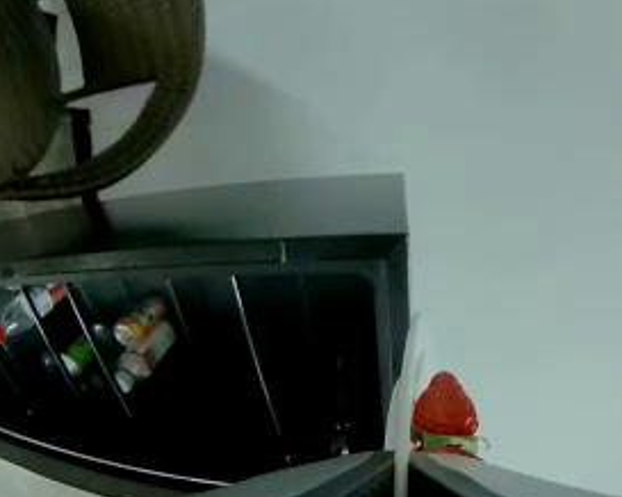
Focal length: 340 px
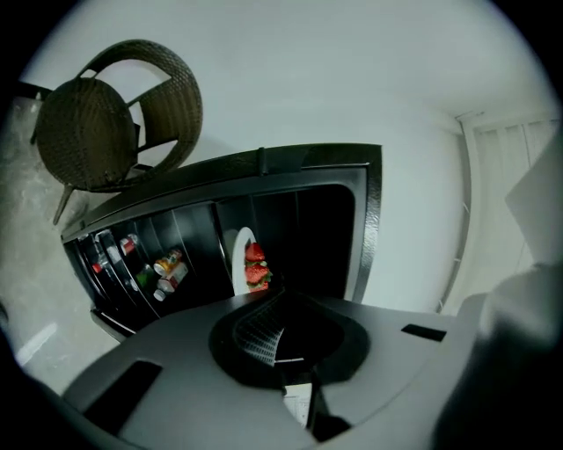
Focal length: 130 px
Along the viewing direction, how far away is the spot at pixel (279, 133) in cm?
Approx. 63.6 centimetres.
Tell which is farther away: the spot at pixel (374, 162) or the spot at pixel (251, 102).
The spot at pixel (251, 102).
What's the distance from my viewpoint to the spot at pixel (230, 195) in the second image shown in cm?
Approx. 10.8 centimetres.
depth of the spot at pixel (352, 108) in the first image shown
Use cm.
Approx. 85.2 centimetres.
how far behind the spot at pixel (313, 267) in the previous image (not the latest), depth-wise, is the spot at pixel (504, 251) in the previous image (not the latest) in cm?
Approx. 52.2 centimetres.
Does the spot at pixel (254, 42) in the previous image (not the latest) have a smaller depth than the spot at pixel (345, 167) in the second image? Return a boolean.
False
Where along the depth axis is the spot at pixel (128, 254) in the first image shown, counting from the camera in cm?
Approx. 37.6 centimetres.
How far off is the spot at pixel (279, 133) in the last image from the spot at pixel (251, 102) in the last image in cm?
Approx. 26.2 centimetres.
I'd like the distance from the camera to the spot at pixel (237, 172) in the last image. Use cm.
Approx. 10.2 centimetres.
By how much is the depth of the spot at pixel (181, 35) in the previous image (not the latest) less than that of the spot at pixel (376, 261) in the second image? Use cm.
11.7 centimetres.
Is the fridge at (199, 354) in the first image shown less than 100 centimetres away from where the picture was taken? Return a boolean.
True
